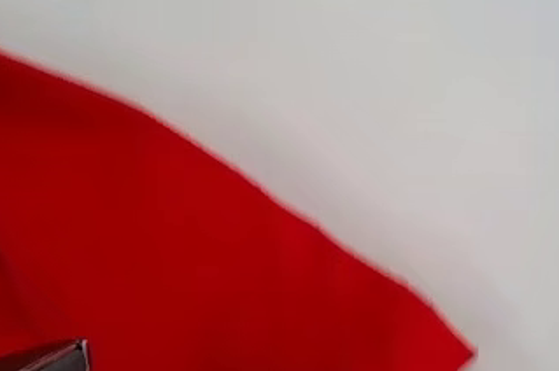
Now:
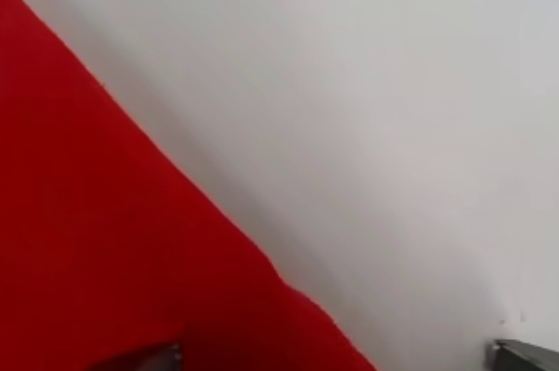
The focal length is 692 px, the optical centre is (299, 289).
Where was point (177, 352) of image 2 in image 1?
moved
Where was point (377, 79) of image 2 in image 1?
[380, 236]
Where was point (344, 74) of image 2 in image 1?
[356, 233]
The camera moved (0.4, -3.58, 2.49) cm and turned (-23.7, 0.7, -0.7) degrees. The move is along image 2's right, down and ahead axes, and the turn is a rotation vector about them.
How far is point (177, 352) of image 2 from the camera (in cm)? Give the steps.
Same point in image 1: it moved, so can't triangulate
Estimated depth ≈ 9.4 cm
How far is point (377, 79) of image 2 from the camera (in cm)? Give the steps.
Same point in image 1: (380, 236)
Lens distortion: small
Corrected for the turn = (380, 236) rotated by (23.7, -0.7, 0.7) degrees = (384, -79)
Parallax in y = -79 - 79 = -158 px
Pixels from centre = -79 - 289 = -368 px
Depth = (focal length · move down - pixels from centre · move ahead) / parallax = (692 · (-3.58) - (-368) · 2.49) / (-158) = (-2477.36 - (-916.32)) / (-158) = -1561.04 / (-158) = 9.9 cm
